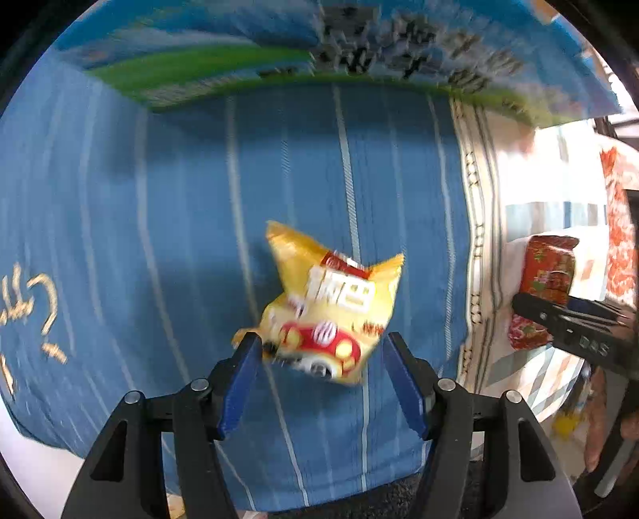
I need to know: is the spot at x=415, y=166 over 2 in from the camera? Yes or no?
Yes
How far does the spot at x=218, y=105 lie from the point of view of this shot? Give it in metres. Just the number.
0.095
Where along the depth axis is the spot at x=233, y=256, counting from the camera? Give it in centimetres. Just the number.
10.9
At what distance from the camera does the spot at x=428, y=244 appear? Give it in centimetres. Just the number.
11.6
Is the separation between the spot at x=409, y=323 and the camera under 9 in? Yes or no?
Yes
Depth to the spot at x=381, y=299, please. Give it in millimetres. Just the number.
92
